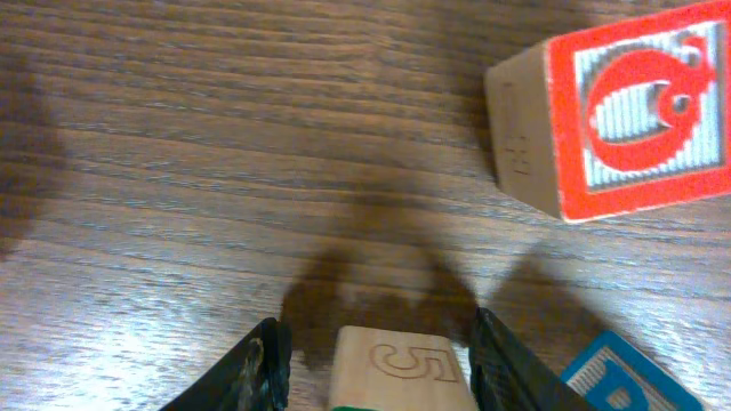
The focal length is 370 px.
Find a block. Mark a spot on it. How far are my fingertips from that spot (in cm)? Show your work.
Where the fingertips would meet: pixel (362, 337), depth ≈ 9.5 cm
Block: pixel (608, 98), depth ≈ 5.7 cm
Forward = object depth - fingertip depth = 5.7 - 9.5 = -3.8 cm
Right of the fingertips ≈ 3.9 cm
Down from the fingertips ≈ -5.0 cm
Straight-line distance = √(forward² + right² + down²) = √((-3.8)² + 3.9² + (-5.0)²) = 7.4 cm
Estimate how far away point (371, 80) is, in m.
0.088
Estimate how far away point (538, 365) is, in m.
0.071
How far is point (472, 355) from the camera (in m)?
0.100
